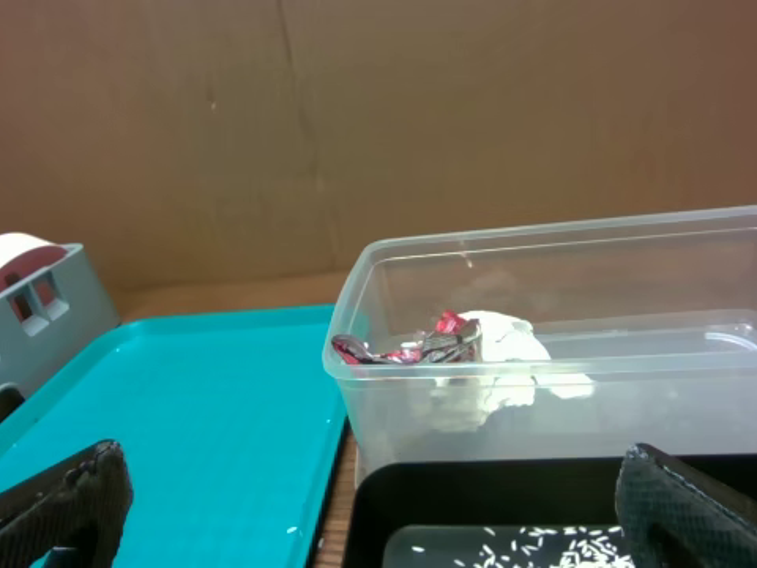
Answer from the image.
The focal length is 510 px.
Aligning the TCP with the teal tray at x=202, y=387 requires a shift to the left.
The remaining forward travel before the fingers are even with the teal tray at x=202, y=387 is 0.30 metres.
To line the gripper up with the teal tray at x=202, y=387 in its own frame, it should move 0.15 metres to the left and 0.20 metres down.
